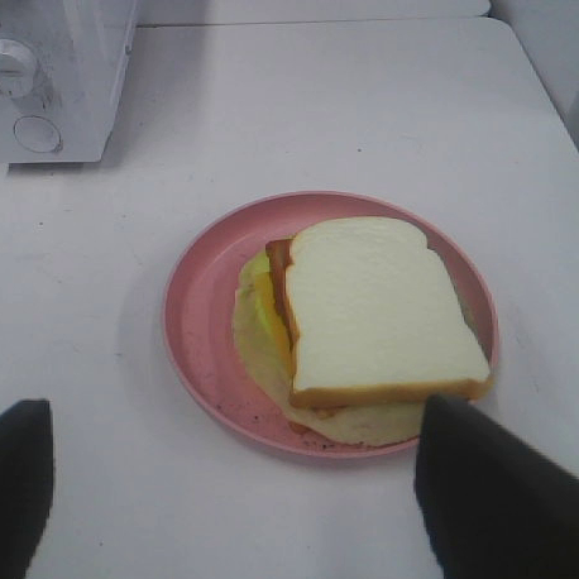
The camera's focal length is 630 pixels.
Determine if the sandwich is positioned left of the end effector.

no

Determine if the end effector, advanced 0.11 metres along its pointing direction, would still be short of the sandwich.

yes

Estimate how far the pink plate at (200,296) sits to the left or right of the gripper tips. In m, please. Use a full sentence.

To be in line with the pink plate, the fingertips should slide 0.018 metres to the left.

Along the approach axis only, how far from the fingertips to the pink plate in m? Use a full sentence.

Moving straight along its axis, the tool tip reaches the level of the pink plate after 0.305 metres.

